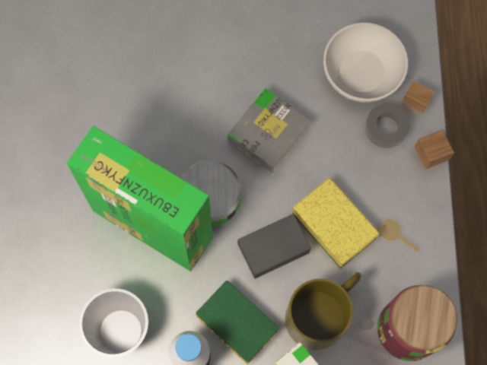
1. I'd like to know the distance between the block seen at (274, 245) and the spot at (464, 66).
1.3 metres
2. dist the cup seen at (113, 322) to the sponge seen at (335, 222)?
0.3 metres
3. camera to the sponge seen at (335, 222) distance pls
1.3 metres
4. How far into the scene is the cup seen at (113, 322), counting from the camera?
1.2 metres
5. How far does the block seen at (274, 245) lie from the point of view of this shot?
1.2 metres
